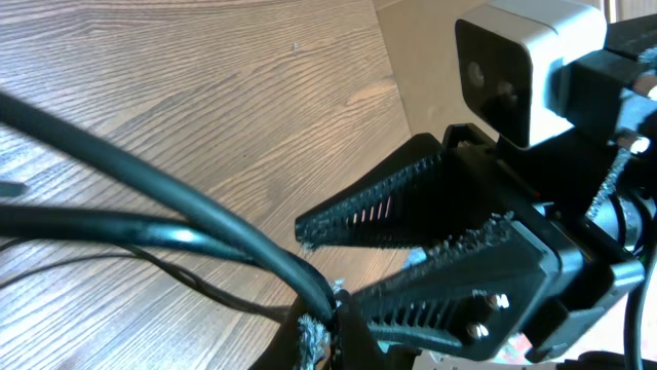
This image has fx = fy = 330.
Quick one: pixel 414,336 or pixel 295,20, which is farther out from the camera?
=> pixel 295,20
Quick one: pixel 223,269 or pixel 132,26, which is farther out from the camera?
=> pixel 223,269
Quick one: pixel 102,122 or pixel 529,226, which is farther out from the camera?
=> pixel 102,122
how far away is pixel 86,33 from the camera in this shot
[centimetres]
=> 32.7 cm
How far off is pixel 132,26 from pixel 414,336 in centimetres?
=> 41.3 cm
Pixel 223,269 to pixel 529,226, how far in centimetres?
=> 38.7 cm
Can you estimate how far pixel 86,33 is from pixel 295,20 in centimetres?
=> 33.5 cm
